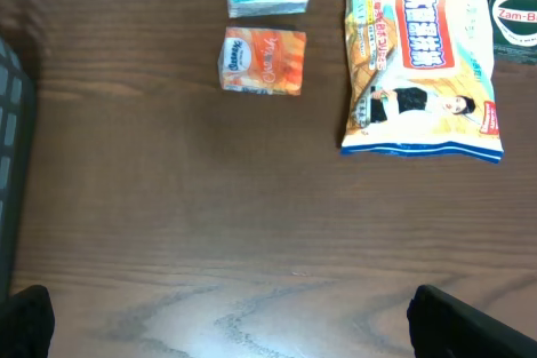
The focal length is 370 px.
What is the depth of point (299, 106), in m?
0.346
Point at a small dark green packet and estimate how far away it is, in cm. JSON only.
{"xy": [525, 4], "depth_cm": 32.3}
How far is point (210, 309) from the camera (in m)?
0.329
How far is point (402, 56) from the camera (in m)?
0.310
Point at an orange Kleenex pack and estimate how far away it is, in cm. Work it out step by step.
Position in the image: (263, 53)
Endpoints: (220, 57), (303, 65)
Size in the image = √((303 − 220)² + (65 − 57)²) = 83 px
Actual size ≈ 7.3 cm
Distance from the camera = focal length × actual size ÷ size in the image = 370 × 7.3 ÷ 83 = 32.5 cm
